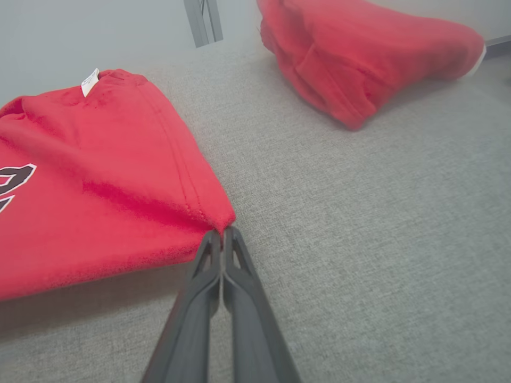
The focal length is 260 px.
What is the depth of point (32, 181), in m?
0.178
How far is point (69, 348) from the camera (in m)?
0.125
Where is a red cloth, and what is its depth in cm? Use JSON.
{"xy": [354, 48], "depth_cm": 15.7}
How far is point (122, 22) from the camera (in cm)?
54.6
